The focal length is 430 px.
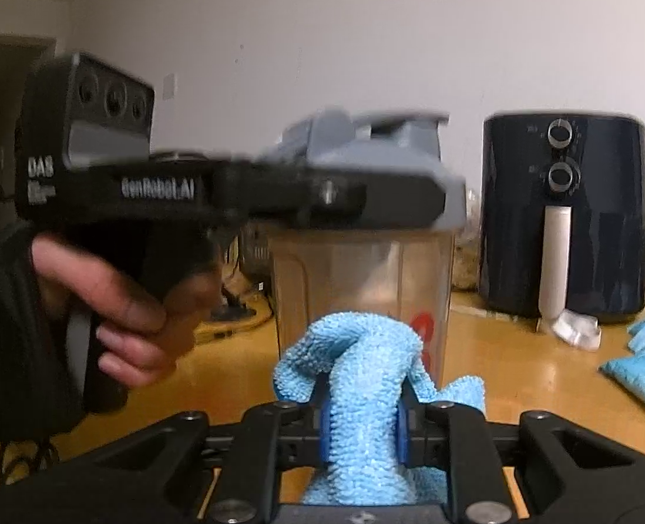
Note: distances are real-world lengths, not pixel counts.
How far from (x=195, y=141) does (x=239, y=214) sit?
161.2cm

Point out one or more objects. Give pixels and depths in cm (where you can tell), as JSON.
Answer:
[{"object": "light blue cloth", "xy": [362, 382], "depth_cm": 10.6}, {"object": "black air fryer", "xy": [565, 212], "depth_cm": 46.3}, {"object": "wooden table", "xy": [568, 399], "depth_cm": 32.6}, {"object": "clear shaker bottle", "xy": [362, 289]}]

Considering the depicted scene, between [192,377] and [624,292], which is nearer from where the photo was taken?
[192,377]

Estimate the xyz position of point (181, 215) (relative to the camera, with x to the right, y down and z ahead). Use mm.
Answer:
(-43, -14, 126)

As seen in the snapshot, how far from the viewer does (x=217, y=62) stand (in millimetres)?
1482

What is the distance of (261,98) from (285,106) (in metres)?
0.114

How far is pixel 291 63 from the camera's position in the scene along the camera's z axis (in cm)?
128.9

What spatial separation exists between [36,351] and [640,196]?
0.663 m

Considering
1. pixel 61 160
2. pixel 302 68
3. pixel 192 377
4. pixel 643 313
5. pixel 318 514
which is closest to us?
pixel 318 514

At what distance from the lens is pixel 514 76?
3.002 feet

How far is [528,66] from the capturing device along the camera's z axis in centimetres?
88.9

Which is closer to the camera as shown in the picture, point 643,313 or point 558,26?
point 643,313

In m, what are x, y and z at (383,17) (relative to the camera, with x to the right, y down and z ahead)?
(0.158, -0.694, 1.090)

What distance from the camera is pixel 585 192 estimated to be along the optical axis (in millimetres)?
489

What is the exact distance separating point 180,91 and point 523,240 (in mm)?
1528

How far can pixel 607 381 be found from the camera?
13.56 inches

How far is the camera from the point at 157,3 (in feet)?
5.524

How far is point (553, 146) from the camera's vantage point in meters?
0.498
